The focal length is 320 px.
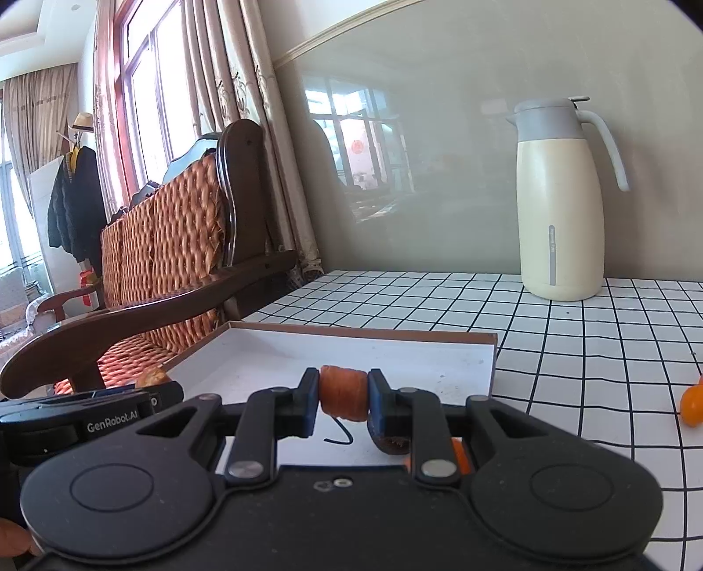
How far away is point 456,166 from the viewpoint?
1.758 ft

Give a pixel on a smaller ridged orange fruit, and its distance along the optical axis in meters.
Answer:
(344, 391), 0.121 meters

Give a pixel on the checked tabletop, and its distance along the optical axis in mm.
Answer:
[593,352], 262 mm

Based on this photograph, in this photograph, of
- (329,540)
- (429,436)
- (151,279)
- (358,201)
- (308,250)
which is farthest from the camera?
(151,279)

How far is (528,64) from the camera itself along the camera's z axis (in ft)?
1.229

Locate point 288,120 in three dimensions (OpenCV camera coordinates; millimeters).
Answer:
(-137, -440, 719)

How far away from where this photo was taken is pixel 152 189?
1061mm

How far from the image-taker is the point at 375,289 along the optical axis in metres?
0.579

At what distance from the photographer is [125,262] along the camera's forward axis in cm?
122.9

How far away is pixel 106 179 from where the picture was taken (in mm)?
1525

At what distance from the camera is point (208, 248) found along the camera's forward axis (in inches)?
27.70

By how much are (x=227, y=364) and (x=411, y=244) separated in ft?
1.403

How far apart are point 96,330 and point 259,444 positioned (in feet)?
1.645

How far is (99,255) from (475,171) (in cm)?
228.4

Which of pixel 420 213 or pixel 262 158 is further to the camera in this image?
pixel 262 158

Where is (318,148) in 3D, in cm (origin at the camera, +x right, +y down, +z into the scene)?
(-5.9, -34.5, 70.1)

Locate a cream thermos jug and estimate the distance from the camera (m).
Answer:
(560, 202), 0.333 m

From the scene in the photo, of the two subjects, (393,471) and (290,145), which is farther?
(290,145)

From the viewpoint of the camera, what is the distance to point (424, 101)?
0.518m

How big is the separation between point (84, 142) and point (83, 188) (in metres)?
0.438
